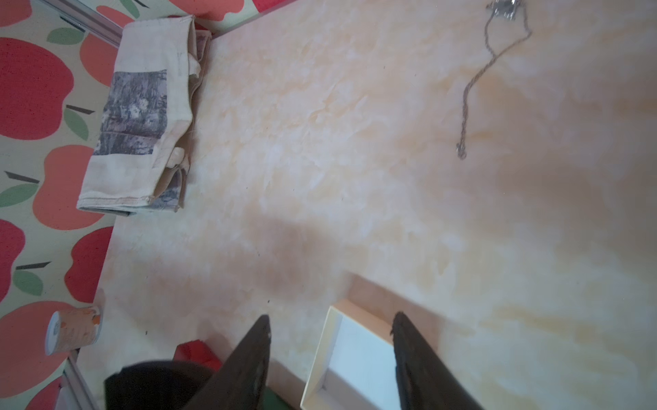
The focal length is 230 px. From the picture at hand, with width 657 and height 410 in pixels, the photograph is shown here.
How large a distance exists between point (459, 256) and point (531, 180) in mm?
73

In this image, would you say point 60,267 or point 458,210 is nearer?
point 458,210

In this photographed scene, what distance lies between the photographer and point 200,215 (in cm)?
38.2

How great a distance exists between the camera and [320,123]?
0.934 ft

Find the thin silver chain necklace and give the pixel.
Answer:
(476, 78)

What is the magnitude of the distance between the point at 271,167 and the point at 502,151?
255mm

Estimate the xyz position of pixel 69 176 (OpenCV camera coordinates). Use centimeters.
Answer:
(-60.6, -4.7, 53.5)

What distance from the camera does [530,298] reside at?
158 millimetres

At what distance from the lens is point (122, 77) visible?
45.7 cm

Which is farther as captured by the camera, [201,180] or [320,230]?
[201,180]

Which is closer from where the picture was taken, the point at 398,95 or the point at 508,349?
the point at 508,349

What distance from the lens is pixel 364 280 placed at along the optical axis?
21.9 centimetres

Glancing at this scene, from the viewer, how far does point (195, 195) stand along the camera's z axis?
40.1 centimetres

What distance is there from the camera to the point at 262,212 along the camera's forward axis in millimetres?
308

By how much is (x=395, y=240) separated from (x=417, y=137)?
94 millimetres

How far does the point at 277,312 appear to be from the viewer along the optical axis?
0.866 ft

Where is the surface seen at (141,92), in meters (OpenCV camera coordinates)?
(-0.370, -0.193, 0.451)

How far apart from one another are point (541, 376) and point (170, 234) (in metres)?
0.507
